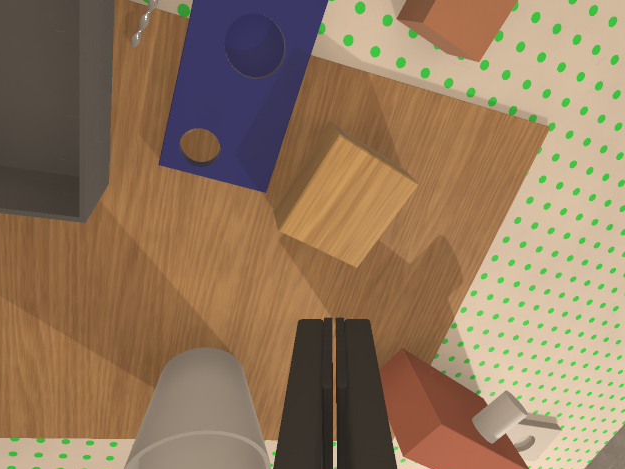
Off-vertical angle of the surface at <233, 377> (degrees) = 9 deg
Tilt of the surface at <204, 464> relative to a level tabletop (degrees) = 81 deg
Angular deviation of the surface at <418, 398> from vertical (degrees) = 0 deg
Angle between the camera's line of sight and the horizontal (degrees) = 60 deg
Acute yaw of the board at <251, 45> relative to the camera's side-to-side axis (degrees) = 70 deg
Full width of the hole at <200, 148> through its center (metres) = 0.02 meters
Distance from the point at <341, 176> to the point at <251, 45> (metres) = 0.09 meters
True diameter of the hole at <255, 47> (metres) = 0.03 meters
